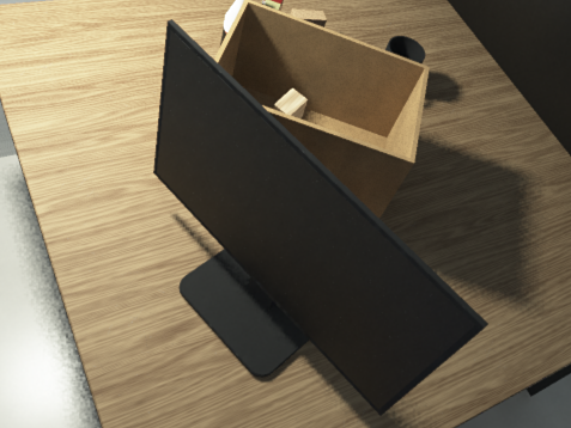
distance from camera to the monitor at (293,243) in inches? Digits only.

34.3

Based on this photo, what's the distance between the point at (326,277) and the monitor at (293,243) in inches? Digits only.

2.6

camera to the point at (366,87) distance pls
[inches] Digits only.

49.7

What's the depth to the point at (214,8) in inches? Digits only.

57.9

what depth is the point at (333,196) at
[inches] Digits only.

29.4

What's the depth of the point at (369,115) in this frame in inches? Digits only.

52.1

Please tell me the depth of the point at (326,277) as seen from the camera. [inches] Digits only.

33.6

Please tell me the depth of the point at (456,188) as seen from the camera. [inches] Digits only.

52.4

